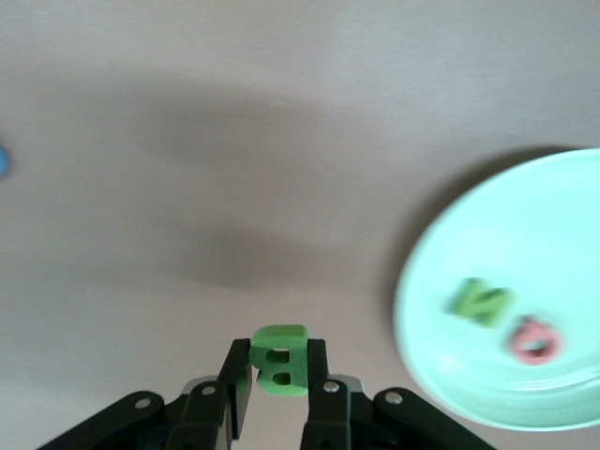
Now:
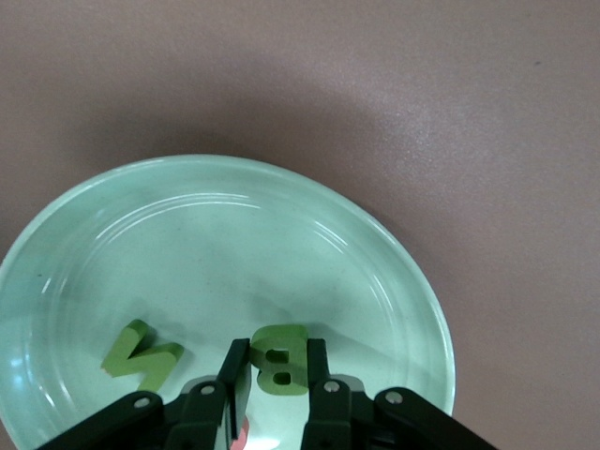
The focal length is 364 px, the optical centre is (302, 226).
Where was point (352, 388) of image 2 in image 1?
on the gripper
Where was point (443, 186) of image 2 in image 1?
out of view
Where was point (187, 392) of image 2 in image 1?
on the gripper
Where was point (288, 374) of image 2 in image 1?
moved
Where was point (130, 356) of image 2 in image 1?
[475, 302]
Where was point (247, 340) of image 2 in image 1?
on the gripper
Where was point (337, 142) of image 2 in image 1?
out of view
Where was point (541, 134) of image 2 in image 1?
out of view
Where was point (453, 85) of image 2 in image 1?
out of view
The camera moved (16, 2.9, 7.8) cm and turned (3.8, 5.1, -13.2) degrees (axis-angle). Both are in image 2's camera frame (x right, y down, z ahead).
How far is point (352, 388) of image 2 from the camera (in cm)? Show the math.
In image 1: it moves with the camera, so can't triangulate
Estimated depth ≈ 12.7 cm
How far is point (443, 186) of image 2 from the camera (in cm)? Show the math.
In image 1: out of view, so can't triangulate
Estimated depth ≈ 15.2 cm
